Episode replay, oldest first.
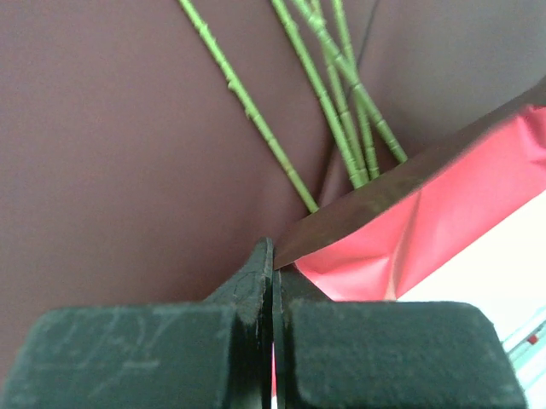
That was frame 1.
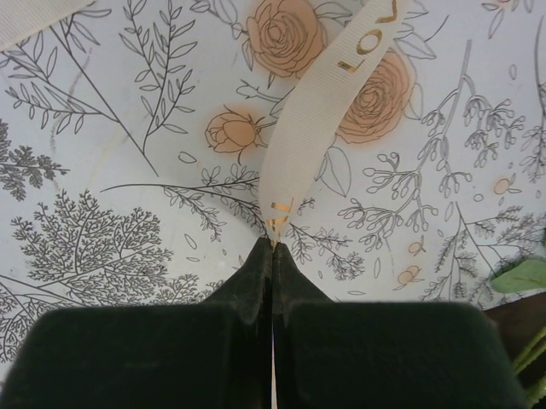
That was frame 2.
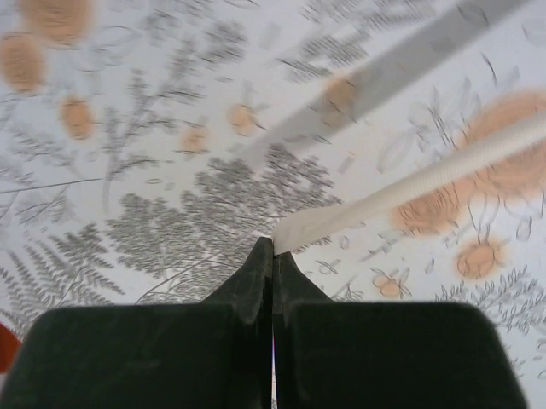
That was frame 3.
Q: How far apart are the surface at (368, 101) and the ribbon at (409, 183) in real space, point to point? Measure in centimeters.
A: 4.3
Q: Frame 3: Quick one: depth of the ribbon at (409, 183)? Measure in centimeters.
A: 15.4
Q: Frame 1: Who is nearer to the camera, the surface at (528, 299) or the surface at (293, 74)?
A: surface at (293, 74)
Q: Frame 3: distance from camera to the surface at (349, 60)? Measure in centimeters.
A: 14.1
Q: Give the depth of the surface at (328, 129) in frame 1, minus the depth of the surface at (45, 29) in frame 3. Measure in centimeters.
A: 5.6
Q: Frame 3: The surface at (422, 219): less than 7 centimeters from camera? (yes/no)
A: No.
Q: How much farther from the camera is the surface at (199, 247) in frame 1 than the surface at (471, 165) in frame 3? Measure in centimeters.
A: 4.4
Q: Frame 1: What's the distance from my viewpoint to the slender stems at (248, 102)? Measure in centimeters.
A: 20.2
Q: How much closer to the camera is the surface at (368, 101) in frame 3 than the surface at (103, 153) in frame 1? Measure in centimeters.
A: 2.9
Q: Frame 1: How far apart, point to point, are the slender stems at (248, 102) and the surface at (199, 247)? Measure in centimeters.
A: 9.1
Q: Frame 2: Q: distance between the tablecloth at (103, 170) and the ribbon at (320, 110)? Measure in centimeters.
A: 8.6
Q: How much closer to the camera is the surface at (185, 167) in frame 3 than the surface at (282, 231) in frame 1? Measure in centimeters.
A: 2.7
